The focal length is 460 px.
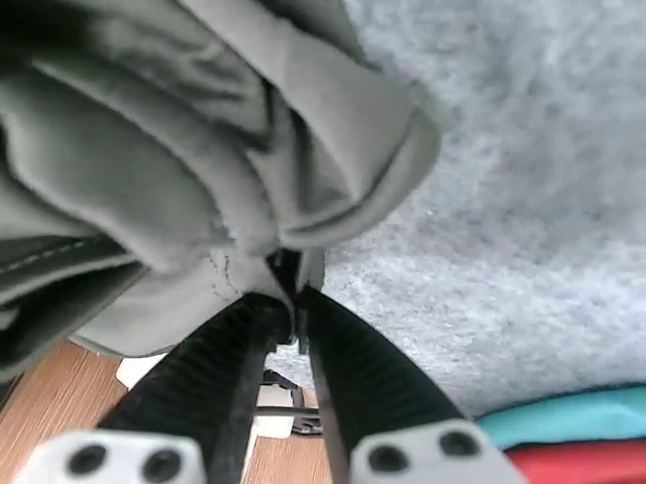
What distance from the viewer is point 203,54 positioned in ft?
0.293

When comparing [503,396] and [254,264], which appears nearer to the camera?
[254,264]

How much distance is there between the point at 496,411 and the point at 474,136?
151 millimetres

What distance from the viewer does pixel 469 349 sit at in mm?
161

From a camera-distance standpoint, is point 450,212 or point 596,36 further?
point 450,212

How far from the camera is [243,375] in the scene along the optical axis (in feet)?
0.325

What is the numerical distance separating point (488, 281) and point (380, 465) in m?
0.069

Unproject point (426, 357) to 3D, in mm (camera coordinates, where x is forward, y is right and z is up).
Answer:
(175, 42, -46)

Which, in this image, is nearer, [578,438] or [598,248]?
[598,248]

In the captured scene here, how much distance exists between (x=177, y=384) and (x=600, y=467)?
15.1 centimetres

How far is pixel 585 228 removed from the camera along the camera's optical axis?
0.103 m

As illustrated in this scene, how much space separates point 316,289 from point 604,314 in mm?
79

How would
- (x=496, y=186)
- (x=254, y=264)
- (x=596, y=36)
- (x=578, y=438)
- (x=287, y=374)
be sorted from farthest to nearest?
(x=287, y=374), (x=578, y=438), (x=254, y=264), (x=496, y=186), (x=596, y=36)

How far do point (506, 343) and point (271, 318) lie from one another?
0.082 meters

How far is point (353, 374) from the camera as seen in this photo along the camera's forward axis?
3.83 inches

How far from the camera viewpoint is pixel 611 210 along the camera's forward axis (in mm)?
98

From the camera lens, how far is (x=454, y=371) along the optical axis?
17.9 cm

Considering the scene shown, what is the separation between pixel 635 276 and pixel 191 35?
0.114m

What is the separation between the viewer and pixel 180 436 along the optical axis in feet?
0.265

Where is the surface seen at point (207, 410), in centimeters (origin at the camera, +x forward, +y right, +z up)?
(8.7, -2.1, -3.3)

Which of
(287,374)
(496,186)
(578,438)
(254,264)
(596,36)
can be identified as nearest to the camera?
(596,36)

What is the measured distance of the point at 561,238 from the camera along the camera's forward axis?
0.107 metres

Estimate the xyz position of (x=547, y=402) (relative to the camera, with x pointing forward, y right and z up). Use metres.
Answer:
(0.172, 0.086, -0.062)
